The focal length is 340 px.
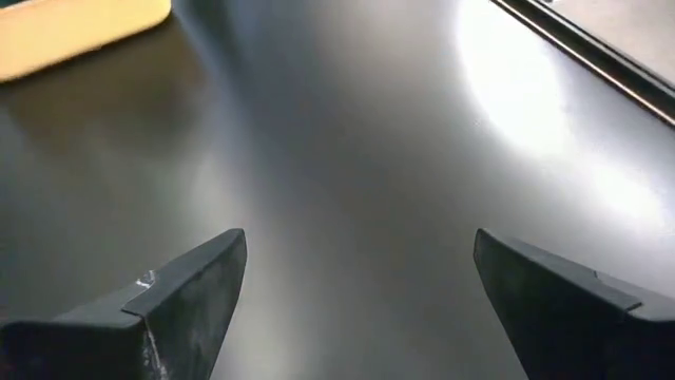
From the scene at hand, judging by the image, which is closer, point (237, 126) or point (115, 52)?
point (237, 126)

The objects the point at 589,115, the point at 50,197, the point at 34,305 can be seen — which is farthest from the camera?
the point at 589,115

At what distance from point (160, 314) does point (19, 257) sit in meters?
0.321

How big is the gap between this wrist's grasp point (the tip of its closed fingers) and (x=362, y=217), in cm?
19.4

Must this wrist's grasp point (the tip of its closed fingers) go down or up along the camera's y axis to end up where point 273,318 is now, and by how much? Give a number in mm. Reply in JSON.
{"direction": "down", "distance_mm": 78}

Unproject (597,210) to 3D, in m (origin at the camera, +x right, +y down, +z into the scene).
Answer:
(0.238, 0.018, 0.310)

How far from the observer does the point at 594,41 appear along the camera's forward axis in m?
0.413

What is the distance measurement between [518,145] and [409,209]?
142 mm

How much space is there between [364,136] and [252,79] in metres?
0.152

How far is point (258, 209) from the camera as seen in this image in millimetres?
306

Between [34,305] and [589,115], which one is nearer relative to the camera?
[34,305]

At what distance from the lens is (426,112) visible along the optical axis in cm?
37.1

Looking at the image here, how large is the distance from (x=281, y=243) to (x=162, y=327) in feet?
0.750

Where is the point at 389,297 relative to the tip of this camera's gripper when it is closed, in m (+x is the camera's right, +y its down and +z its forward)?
(0.030, 0.064, 0.158)

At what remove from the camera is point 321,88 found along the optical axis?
0.390 meters

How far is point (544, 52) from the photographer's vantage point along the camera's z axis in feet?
1.404

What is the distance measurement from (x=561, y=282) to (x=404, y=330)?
0.660 feet

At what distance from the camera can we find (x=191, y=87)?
0.389 meters

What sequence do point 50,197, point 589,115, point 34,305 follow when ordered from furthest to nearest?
point 589,115 > point 50,197 > point 34,305

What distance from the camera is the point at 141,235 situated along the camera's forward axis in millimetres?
292

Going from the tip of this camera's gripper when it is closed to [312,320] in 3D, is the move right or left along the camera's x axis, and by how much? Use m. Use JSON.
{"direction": "left", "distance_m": 0.030}

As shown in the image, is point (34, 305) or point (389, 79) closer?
point (34, 305)

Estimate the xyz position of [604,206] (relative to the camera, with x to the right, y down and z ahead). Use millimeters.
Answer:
(247, 14, 313)

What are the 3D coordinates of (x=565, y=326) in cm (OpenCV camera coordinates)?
(4.8, 2.8, 7.1)

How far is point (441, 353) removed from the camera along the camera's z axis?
24.7cm

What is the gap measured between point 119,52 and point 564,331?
20.26 inches

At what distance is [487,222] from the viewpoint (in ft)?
0.992
